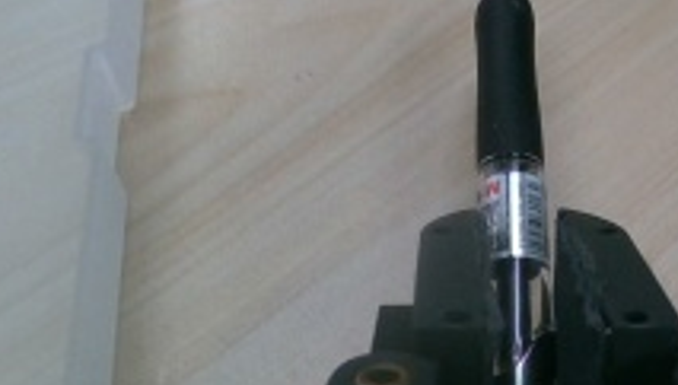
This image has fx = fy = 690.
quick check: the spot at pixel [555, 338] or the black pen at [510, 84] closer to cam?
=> The spot at pixel [555, 338].
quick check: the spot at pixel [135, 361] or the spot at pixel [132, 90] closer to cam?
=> The spot at pixel [135, 361].
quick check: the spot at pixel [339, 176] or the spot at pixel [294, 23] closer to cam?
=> The spot at pixel [339, 176].
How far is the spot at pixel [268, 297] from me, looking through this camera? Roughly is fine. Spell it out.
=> Five inches.
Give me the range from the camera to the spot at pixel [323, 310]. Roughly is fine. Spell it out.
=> Five inches.
